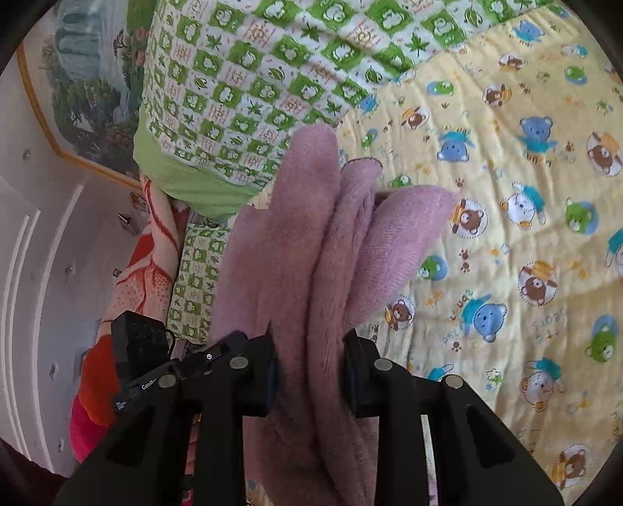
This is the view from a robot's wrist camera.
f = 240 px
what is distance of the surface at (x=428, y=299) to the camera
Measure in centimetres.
Approx. 16.3 centimetres
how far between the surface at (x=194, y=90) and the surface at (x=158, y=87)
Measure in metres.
Approx. 0.098 metres
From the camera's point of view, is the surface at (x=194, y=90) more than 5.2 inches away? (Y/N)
Y
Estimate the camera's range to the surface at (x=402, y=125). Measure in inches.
Approx. 7.9 inches
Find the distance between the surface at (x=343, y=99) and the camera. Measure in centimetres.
Approx. 27.0 centimetres
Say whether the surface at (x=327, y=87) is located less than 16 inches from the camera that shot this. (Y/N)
Y
